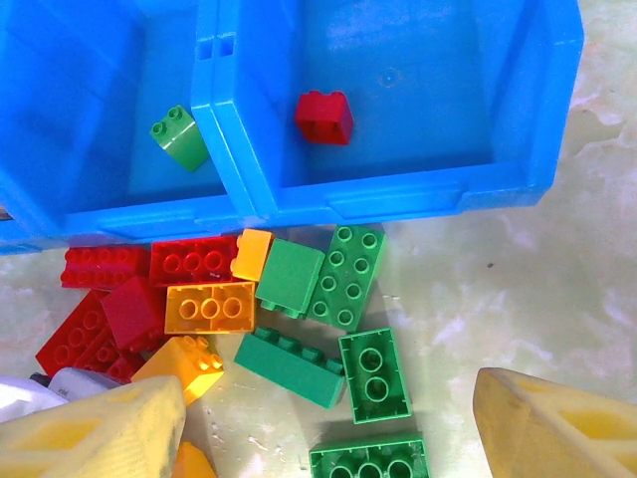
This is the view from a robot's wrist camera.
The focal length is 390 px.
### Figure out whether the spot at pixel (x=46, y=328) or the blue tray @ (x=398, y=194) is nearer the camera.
The blue tray @ (x=398, y=194)

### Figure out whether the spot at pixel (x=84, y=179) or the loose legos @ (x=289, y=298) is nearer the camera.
The loose legos @ (x=289, y=298)

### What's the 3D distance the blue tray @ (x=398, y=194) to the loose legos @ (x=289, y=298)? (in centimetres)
8.7 centimetres

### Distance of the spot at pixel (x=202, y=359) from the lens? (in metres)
0.242 metres

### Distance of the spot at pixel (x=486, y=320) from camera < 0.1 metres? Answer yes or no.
No

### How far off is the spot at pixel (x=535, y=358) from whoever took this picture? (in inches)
8.6 inches

